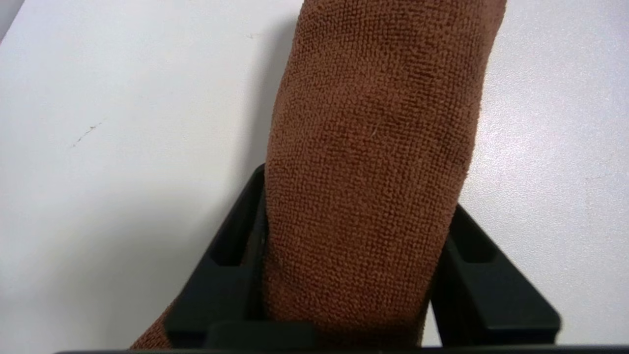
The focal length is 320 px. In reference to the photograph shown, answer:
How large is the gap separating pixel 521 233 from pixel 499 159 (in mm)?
31

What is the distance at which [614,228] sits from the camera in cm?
12.6

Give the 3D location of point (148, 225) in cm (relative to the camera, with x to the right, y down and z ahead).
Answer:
(-6.9, 2.1, 13.3)

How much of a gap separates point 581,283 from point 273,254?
0.126 meters

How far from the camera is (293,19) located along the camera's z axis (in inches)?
5.40

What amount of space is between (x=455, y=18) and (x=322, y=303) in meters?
0.076

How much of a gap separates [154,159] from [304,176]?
0.279ft

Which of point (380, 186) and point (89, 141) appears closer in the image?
point (380, 186)

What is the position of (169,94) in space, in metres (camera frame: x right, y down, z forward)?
(-0.061, -0.035, 0.137)

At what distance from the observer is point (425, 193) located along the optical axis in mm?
75

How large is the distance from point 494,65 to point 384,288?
111 millimetres

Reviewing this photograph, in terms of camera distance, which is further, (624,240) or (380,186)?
(624,240)

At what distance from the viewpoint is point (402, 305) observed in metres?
0.077

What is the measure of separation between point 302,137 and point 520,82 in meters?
0.106

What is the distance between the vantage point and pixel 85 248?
0.439ft

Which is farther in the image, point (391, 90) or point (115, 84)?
point (115, 84)

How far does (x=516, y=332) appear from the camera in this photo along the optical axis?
0.061 m

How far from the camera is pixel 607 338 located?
0.405ft

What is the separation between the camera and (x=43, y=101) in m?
0.139

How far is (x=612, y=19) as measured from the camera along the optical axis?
132 mm

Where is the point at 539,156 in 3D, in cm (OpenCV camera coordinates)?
(9.4, -0.7, 12.9)
